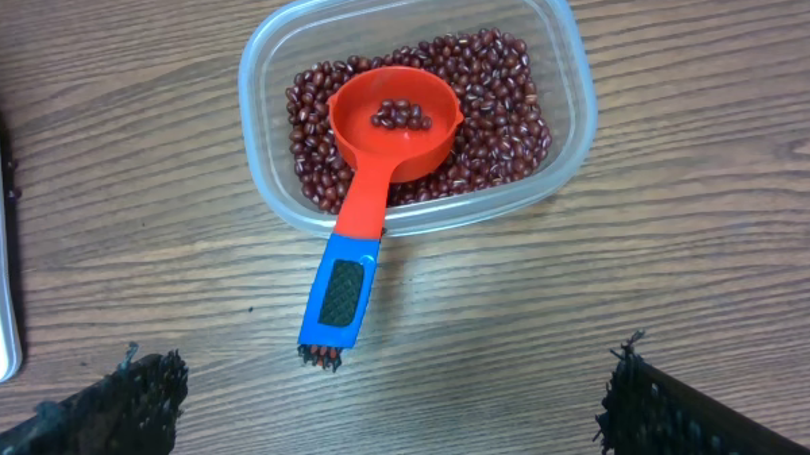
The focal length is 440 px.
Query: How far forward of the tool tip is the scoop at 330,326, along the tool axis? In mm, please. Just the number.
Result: 61
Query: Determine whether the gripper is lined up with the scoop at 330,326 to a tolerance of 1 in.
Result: No.
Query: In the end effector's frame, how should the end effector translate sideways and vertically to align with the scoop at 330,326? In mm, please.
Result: 27 to the left, 34 down
